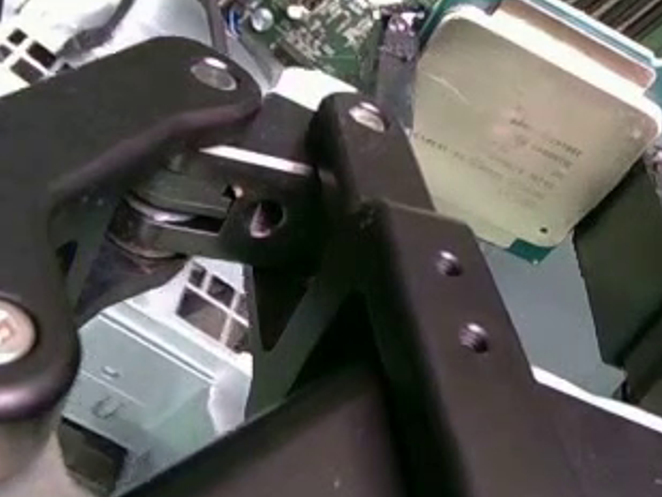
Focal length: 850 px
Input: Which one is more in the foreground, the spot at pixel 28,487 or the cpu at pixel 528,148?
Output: Looks like the spot at pixel 28,487.
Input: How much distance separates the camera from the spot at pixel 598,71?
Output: About 13.7 cm from the camera.
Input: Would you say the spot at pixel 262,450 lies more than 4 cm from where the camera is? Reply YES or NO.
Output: YES
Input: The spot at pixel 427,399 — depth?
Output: That's 7.2 cm.
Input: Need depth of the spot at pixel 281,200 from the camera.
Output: About 11.0 cm.
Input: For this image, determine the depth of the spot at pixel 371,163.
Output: About 10.5 cm from the camera.
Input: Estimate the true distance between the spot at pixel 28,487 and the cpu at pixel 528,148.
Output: Somewhere around 10.2 cm.
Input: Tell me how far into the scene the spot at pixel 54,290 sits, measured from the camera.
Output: Looks like 7.3 cm.
